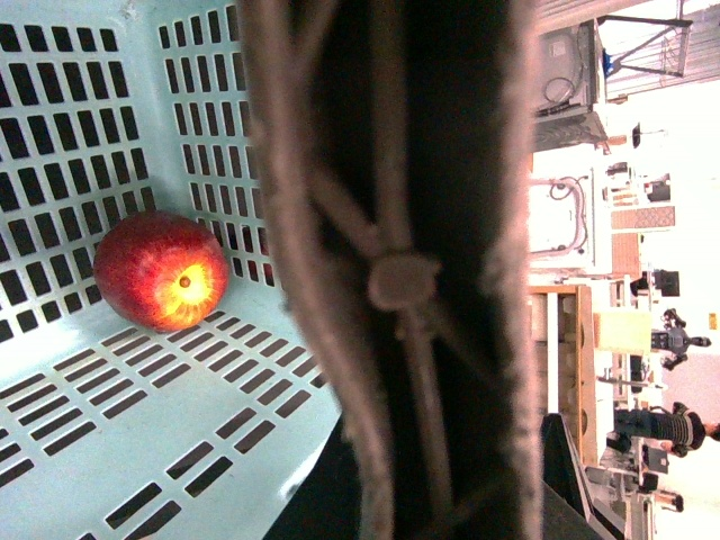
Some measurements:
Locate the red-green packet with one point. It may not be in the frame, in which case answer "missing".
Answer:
missing
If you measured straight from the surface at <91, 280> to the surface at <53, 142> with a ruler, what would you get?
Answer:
Approx. 89 mm
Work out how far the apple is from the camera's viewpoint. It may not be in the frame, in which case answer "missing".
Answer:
Approx. 272 mm
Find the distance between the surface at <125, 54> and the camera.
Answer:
Approx. 280 mm
